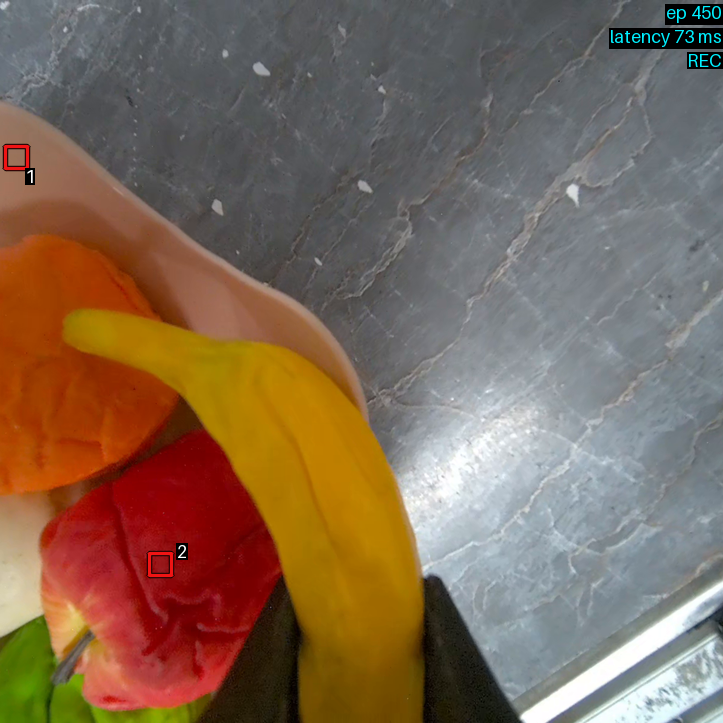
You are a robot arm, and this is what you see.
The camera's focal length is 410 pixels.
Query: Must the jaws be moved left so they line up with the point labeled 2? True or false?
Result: True.
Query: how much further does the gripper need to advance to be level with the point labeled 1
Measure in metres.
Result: Around 0.053m.
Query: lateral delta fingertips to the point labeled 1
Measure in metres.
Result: Left: 0.086m.
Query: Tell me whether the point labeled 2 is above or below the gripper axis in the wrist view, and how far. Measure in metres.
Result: Up: 0.004m.
